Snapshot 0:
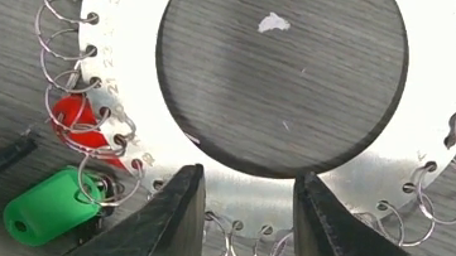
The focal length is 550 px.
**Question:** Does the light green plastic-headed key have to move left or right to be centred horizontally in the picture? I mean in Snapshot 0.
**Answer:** right

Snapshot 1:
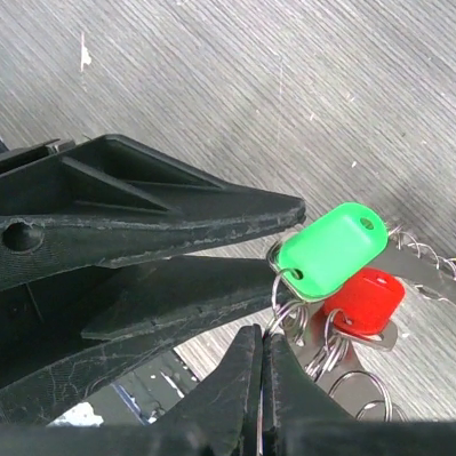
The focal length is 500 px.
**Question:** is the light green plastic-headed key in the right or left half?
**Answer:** right

